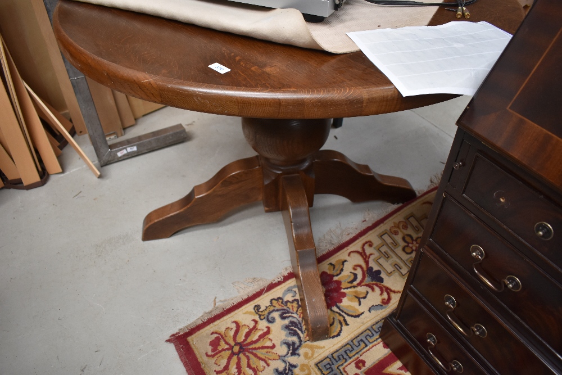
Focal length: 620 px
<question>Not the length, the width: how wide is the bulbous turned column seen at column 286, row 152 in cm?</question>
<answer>about 19.3 centimeters</answer>
